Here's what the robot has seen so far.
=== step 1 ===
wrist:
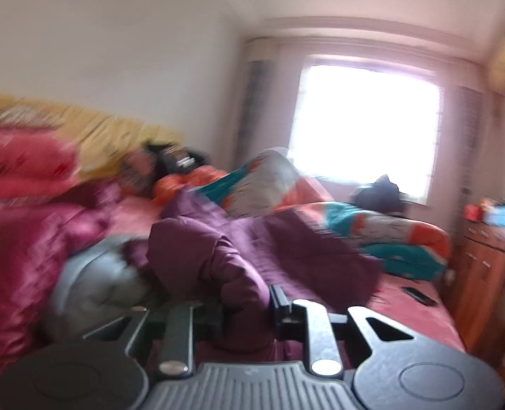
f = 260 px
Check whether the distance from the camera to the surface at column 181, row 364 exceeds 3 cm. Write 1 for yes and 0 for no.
1

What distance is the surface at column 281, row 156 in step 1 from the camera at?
~130 cm

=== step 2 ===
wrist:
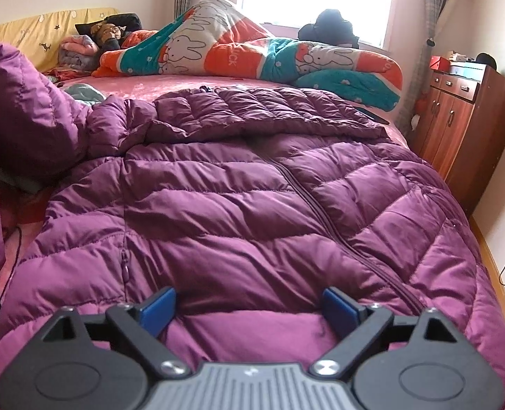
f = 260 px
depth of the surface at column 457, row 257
~17 cm

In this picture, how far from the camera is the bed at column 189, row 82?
~70 cm

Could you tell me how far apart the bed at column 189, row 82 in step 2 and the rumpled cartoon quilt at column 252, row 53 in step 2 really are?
~29 cm

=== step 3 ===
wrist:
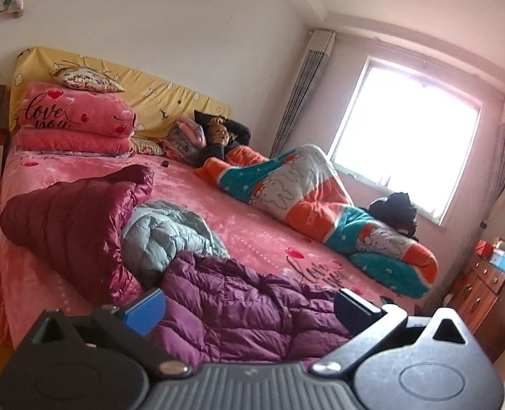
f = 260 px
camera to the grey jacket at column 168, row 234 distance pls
~47 cm

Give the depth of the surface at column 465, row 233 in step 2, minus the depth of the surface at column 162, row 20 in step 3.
-121 cm

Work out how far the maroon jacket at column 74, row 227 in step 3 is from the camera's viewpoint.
~32 cm

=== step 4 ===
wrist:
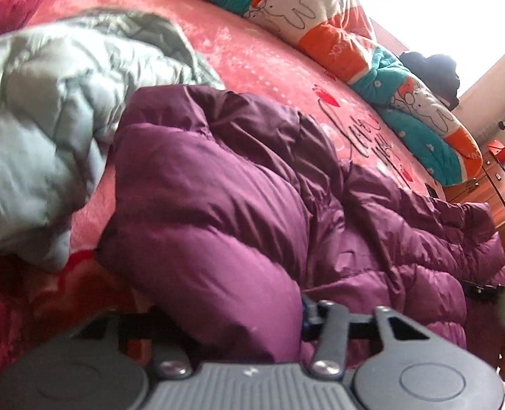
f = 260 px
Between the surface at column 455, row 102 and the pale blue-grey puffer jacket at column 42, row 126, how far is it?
~113 cm

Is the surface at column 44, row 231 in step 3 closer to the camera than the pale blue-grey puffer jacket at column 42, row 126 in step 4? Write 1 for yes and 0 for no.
0

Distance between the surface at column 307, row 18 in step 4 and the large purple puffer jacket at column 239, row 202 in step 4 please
~80 cm

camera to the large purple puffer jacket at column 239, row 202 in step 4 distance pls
~10 cm

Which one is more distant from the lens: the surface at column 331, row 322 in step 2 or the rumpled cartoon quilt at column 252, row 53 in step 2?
the rumpled cartoon quilt at column 252, row 53 in step 2

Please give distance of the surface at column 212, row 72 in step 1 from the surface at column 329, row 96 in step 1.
~114 cm

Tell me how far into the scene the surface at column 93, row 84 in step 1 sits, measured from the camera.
~136 cm

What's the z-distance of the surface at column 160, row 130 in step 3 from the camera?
~177 cm

